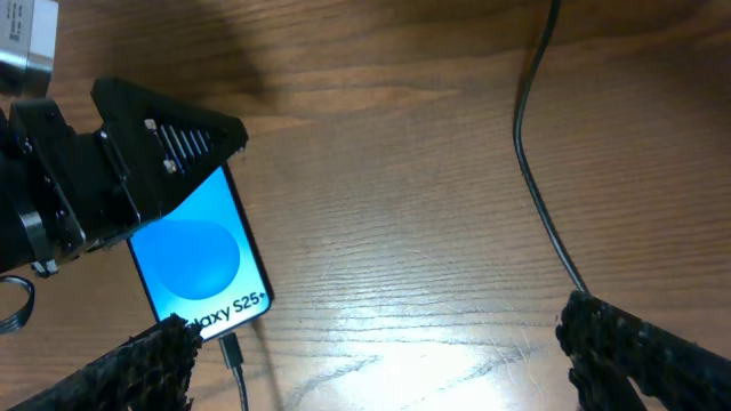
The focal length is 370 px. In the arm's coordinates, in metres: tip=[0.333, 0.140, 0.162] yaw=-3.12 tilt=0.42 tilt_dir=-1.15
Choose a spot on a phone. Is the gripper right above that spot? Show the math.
Phone: pixel (194, 250)
Going straight down, the gripper lands at: (405, 243)
Offset right in the image ≈ -0.159 m
Offset up in the image ≈ -0.009 m
Image right, in the arm's axes = (cos(yaw), sin(yaw)) = (cos(-3.12), sin(-3.12)) = (-1.000, -0.022)
Image up, in the arm's axes = (-sin(yaw), cos(yaw)) = (0.022, -1.000)
Move = offset right × image right + offset up × image up = -0.159 × (-1.000, -0.022) + (-0.009) × (0.022, -1.000) = (0.159, 0.012) m
Goal = tip + move = (0.333, 0.140) + (0.159, 0.012) = (0.492, 0.152) m
Distance to move = √(0.159² + 0.012²) = 0.159 m
Lined up (within 0.02 m)? 0.159 ≥ 0.02, so no
